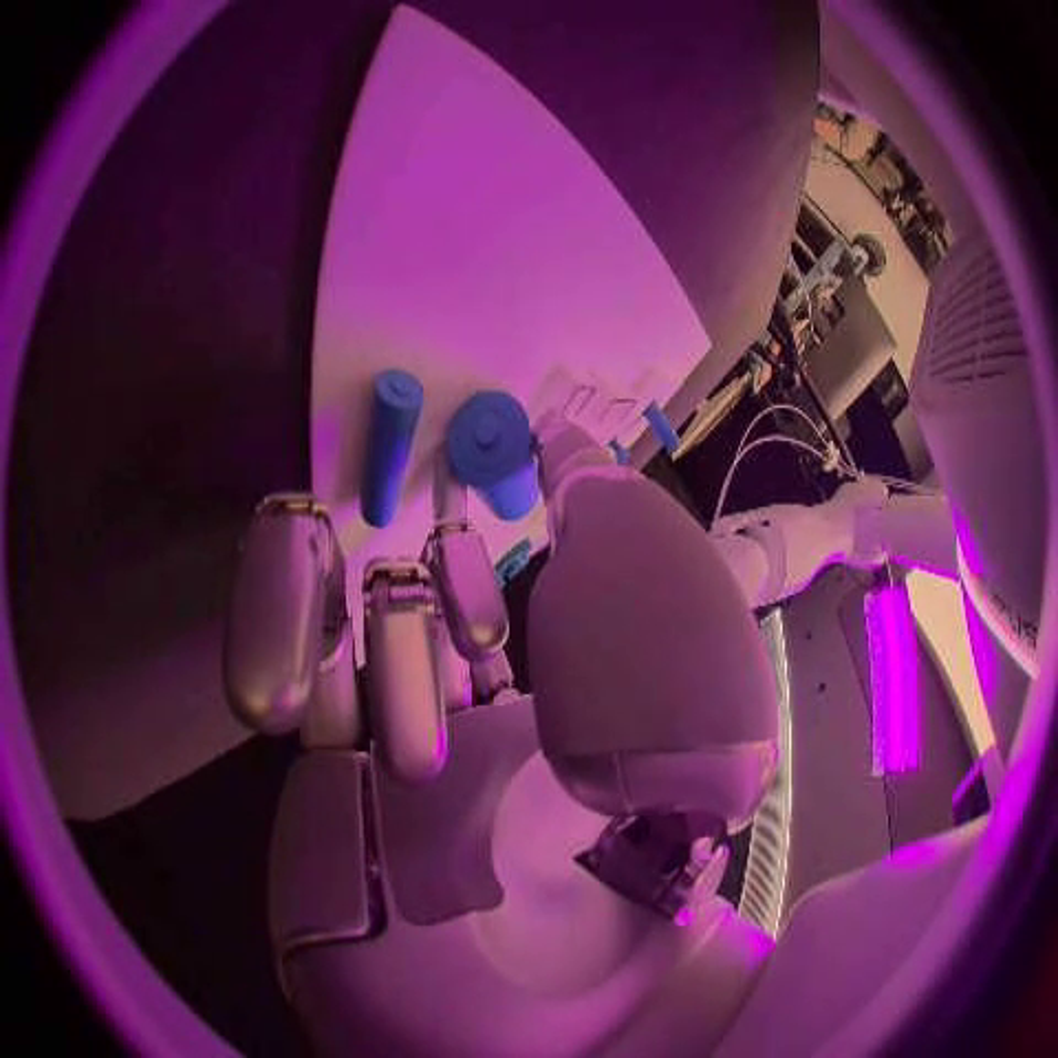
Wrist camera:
(1) What depth would a depth sensor at the camera report for the blue cylinder?
Solution: It's roughly 8.7 cm from the lens.
(2) How long would the blue cylinder be if I held it up to a ruler?
Solution: Looks like 5.6 cm.
